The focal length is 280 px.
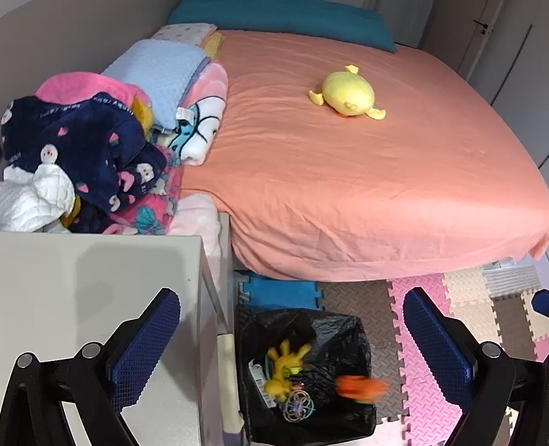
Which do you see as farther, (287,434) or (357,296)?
(357,296)

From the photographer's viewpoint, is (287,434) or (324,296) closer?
(287,434)

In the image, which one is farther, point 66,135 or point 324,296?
point 324,296

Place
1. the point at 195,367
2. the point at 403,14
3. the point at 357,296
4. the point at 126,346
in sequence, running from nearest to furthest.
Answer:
1. the point at 126,346
2. the point at 195,367
3. the point at 357,296
4. the point at 403,14

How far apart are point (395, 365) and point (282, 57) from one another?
51.75 inches

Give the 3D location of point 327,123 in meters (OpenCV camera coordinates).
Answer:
(0.155, -0.299, 0.781)

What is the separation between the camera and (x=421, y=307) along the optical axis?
9.2cm

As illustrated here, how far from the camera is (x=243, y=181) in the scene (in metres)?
0.61

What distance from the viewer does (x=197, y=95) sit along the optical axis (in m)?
0.66

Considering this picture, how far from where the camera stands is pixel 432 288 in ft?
3.20

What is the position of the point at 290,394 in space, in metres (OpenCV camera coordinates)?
(0.036, 0.439, 0.606)

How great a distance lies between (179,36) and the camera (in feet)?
3.07

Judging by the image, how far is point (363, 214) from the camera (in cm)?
64.1

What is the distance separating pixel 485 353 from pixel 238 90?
92.6cm

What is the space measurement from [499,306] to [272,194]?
1214mm

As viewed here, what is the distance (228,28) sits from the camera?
124.4 cm

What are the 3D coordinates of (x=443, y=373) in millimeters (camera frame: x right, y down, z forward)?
(56, 51, 70)

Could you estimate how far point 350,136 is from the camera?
0.76m

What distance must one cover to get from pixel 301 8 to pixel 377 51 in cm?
52.4

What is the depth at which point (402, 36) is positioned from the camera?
2250mm

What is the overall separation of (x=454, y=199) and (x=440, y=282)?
19.46 inches

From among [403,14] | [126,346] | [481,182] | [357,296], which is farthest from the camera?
[403,14]

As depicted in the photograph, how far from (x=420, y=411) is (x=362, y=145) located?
92.7 cm
